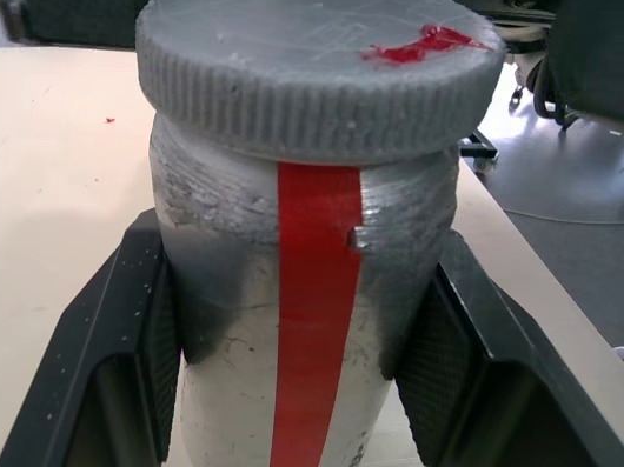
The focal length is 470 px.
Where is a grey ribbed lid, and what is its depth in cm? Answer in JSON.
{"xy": [306, 37], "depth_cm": 5.8}
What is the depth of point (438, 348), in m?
0.065
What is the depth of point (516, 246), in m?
0.311
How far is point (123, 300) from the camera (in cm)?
6.3
